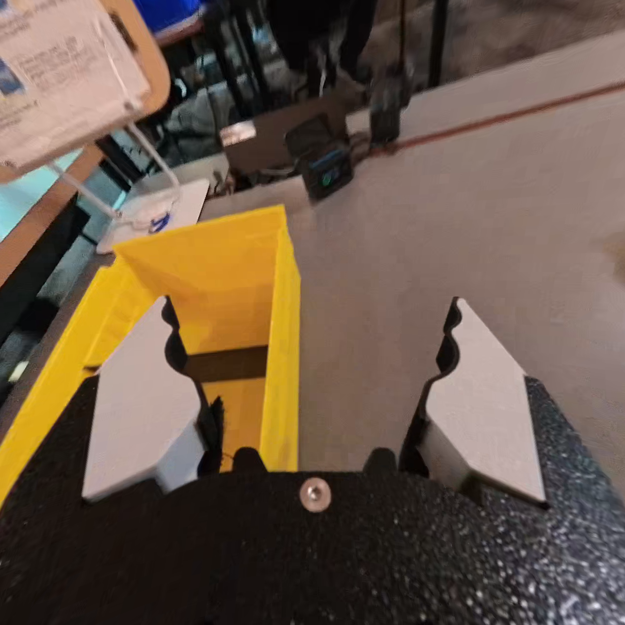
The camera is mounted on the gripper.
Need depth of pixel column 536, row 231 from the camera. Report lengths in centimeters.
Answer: Pixel column 536, row 231 lies at roughly 28.9 cm from the camera.
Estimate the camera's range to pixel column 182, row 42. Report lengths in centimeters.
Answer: In camera coordinates, pixel column 182, row 42 has a depth of 125.8 cm.
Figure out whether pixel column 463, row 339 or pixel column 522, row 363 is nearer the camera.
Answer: Weighing pixel column 522, row 363 against pixel column 463, row 339 for camera distance, the nearer is pixel column 463, row 339.
